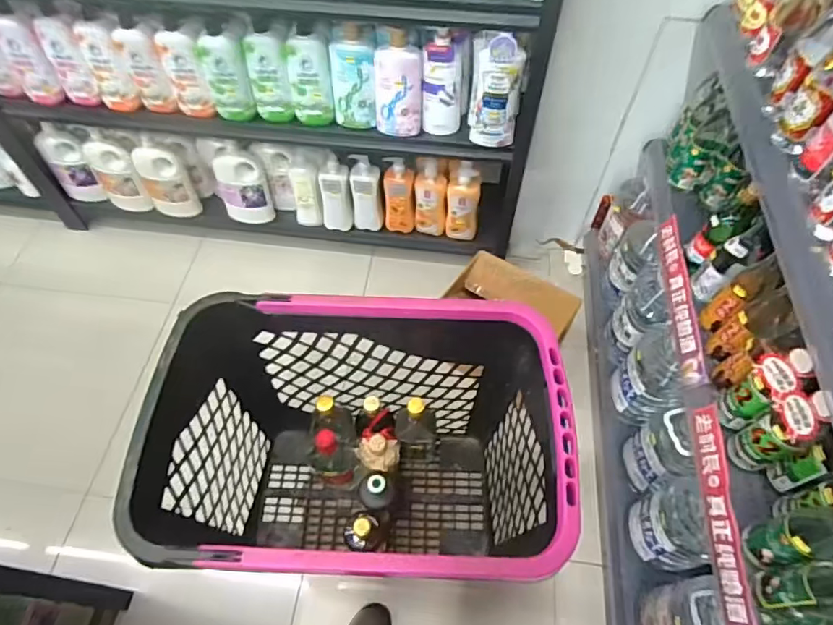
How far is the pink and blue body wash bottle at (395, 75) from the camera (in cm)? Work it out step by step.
Endpoints: (397, 28), (397, 137)
Actual size ≈ 26.3 cm
Size in the image = 137 − 28 = 109 px
Focal length ≈ 520 px
Distance = focal length × actual size ÷ size in the image = 520 × 26.3 ÷ 109 = 125.5 cm
